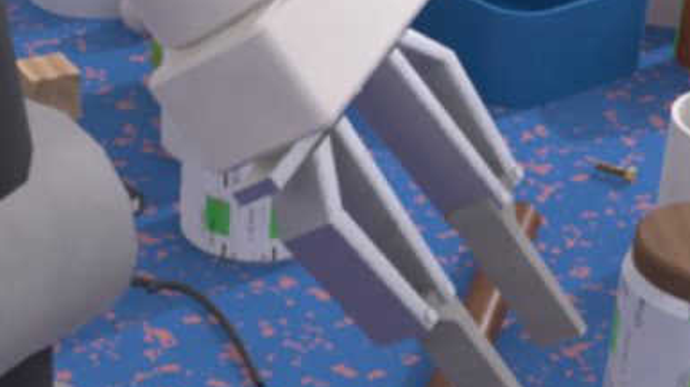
The block at <52, 83> and the point at <9, 162> are 45 cm apart.
The camera sees the point at <483, 178> at a depth of 64 cm.
Given the point at <640, 341> and the point at <465, 0>, the farther one from the lens is the point at <465, 0>.
From the camera's viewpoint, the farther of the block at <52, 83> and the point at <9, 162> is the block at <52, 83>.
In the comparison between the point at <477, 147> and the point at <196, 194>, the closer to the camera is the point at <477, 147>.
